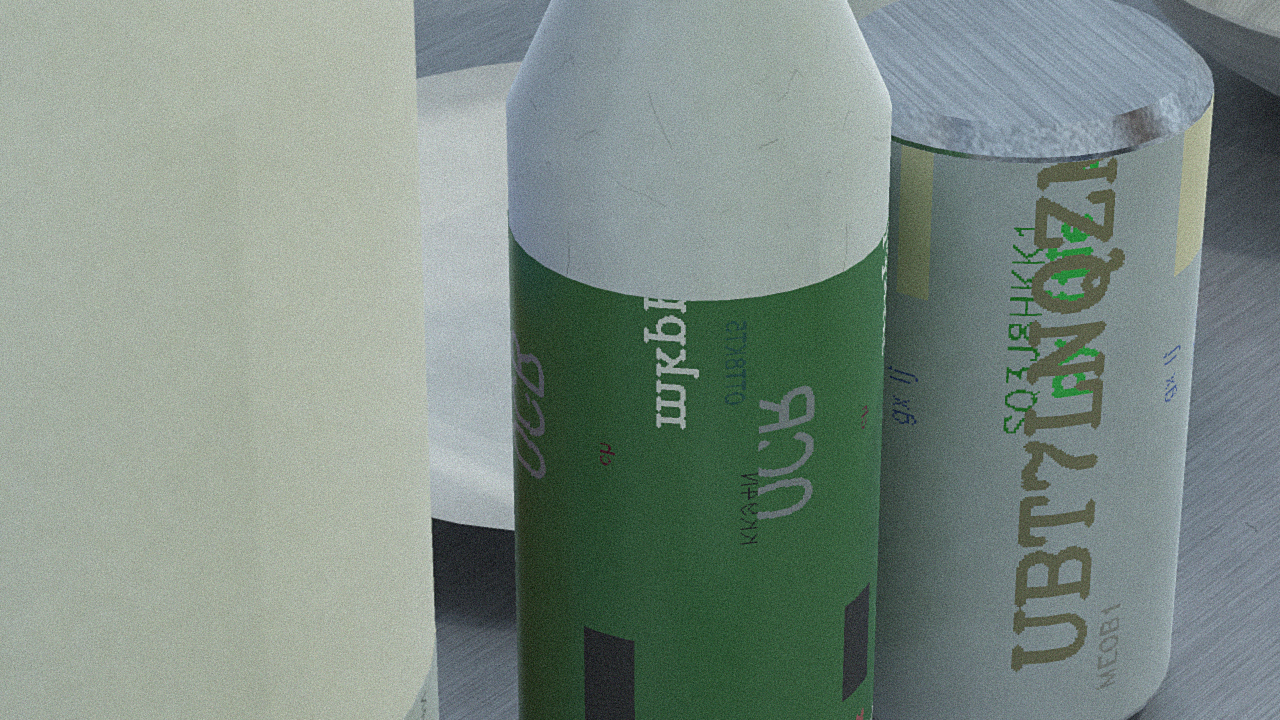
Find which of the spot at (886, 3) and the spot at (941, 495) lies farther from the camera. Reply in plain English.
Of the spot at (886, 3) and the spot at (941, 495), the more distant from the viewpoint is the spot at (886, 3).
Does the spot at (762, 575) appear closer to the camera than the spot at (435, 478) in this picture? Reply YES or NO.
YES
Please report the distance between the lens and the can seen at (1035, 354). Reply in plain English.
From the viewpoint of this photo, the can seen at (1035, 354) is 0.605 m away.
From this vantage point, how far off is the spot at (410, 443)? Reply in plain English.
The camera sees the spot at (410, 443) at a depth of 0.372 m.
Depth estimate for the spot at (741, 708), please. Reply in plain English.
The spot at (741, 708) appears at a camera distance of 0.587 m.
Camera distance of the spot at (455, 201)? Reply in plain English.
From the lens, the spot at (455, 201) is about 0.834 m away.
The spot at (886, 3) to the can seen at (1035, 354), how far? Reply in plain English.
Going straight from the spot at (886, 3) to the can seen at (1035, 354) covers 0.315 m.
